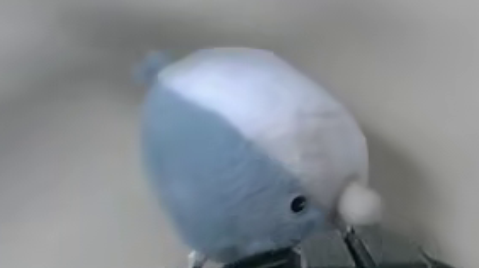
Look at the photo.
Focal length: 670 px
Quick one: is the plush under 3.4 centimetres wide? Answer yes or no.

No

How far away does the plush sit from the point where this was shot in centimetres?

19.4 centimetres

